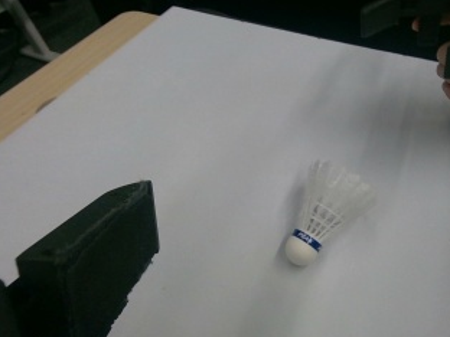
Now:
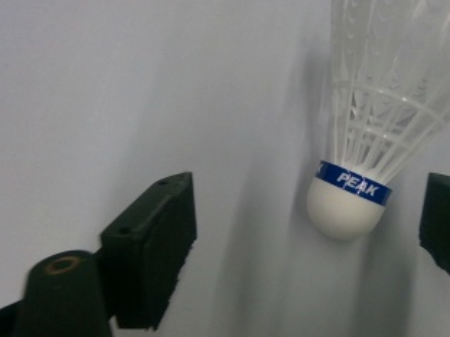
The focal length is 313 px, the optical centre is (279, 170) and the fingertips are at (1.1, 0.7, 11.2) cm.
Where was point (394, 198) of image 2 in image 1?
[323, 253]
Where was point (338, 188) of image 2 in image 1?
[300, 239]
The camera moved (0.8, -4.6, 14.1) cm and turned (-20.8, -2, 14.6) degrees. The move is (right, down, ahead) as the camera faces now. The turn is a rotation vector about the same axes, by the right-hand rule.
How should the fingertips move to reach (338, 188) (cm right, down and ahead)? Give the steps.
In image 1: (300, 239)
Lens distortion: small
Corrected for the turn = (300, 239) rotated by (20.8, 2, -14.6) degrees = (313, 116)
Parallax in y = 116 - 188 = -72 px
Pixels from centre = 116 - 170 = -54 px
Depth = (focal length * move down - pixels from centre * move ahead) / parallax = (313 * (-4.6) - (-54) * 14.1) / (-72) = (-1439.8 - (-761.4)) / (-72) = -678.4 / (-72) = 9.4 cm
Right of the camera = (x - centre x) * depth / focal length = (338 - 279) * 9.4 / 313 = 1.8 cm
Down from the camera = (y - centre y) * depth / focal length = (188 - 170) * 9.4 / 313 = 0.5 cm
From the fingertips = (right, down, depth) - fingertips = (1.8, 0.5, 9.4) - (1.1, 0.7, 11.2) = (0.7, -0.2, -1.8) cm
Would closing now pinch that exact spot? yes
